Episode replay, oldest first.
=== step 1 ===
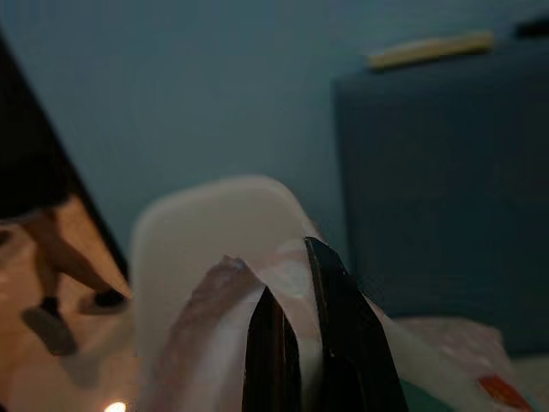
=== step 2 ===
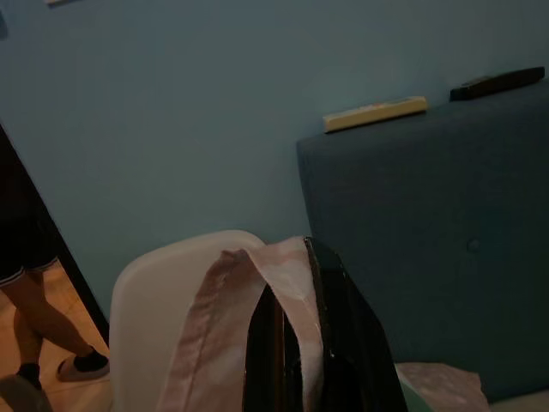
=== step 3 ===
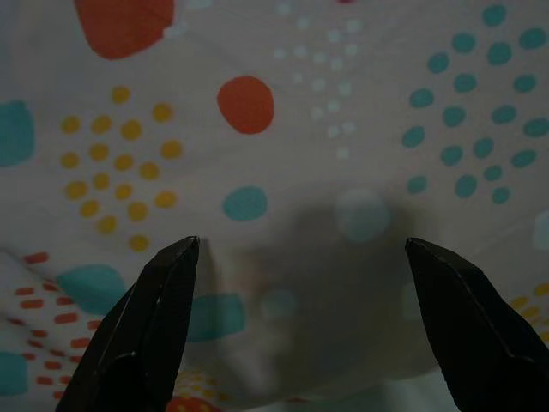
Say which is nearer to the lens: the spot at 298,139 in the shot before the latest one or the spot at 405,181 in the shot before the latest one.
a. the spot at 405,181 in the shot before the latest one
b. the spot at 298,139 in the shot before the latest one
a
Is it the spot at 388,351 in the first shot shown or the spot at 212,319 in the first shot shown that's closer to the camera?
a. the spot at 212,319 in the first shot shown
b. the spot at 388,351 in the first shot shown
b
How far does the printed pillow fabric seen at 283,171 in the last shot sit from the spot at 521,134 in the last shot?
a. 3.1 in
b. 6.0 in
a
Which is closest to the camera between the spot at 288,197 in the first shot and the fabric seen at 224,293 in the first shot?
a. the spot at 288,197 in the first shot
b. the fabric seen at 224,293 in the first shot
b
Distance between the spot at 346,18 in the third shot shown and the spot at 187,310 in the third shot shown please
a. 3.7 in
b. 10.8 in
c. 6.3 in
a
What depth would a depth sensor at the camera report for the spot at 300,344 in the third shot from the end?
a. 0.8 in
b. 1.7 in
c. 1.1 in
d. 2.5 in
d
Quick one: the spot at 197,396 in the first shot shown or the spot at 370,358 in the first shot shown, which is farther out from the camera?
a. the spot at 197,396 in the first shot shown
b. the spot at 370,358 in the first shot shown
a
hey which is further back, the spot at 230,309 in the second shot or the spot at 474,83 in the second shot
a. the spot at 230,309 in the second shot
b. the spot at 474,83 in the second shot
b
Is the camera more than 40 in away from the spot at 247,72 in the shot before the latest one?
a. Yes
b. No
b
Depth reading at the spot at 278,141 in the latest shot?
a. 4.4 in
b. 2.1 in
a
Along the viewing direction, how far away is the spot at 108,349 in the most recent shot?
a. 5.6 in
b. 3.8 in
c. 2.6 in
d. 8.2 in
c
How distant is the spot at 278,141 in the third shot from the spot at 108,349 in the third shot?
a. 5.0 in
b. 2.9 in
b
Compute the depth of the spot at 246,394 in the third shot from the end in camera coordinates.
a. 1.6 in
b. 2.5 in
b
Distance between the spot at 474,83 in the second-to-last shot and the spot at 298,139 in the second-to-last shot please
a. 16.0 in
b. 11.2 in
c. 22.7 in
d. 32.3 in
b
